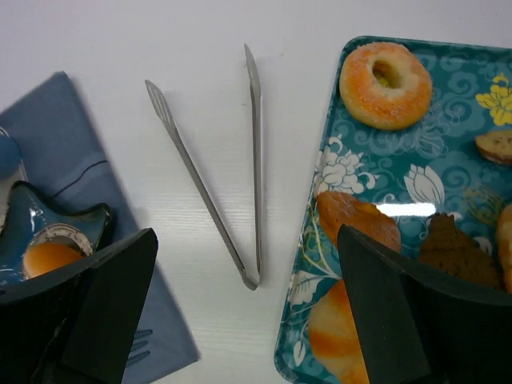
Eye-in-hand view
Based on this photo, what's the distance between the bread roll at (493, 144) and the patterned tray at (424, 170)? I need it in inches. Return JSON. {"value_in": 2.4}
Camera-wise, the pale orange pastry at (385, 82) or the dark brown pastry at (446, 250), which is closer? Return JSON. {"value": "dark brown pastry"}
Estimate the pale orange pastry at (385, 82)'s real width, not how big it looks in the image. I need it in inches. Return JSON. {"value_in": 3.4}
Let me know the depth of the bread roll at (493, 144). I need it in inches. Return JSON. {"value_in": 11.2}
